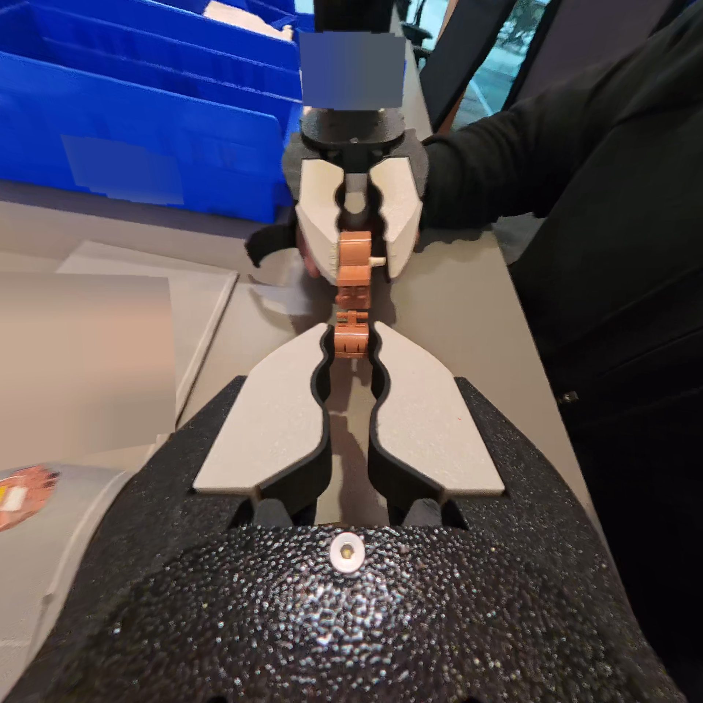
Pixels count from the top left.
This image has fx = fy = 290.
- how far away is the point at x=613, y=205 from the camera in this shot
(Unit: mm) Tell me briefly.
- From the viewpoint of this photo, the point at x=613, y=205 is 245 millimeters away.
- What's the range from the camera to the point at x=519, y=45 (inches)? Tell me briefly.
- Measured from the camera, the point at x=519, y=45 is 137.9 inches away.
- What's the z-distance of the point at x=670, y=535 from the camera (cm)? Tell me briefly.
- In camera coordinates, the point at x=670, y=535 has a depth of 19.4 centimeters.
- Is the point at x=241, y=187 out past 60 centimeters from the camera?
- No
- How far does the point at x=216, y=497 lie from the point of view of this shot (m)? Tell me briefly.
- The camera sees the point at x=216, y=497 at a depth of 0.061 meters.
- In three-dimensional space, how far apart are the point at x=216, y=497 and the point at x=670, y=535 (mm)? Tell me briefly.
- The point at x=216, y=497 and the point at x=670, y=535 are 288 millimeters apart.
